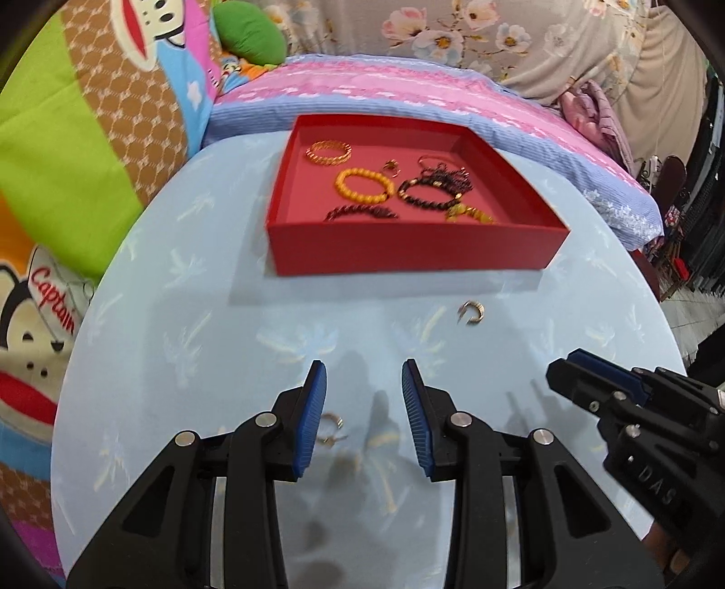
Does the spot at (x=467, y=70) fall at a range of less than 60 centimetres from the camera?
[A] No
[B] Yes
A
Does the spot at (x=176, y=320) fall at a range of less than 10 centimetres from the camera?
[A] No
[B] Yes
A
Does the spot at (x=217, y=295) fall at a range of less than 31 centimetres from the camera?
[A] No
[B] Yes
B
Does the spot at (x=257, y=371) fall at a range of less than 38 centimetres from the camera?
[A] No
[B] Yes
B
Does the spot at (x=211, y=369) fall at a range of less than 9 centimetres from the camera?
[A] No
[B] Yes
A
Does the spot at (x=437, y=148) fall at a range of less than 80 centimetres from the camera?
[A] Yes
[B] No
A
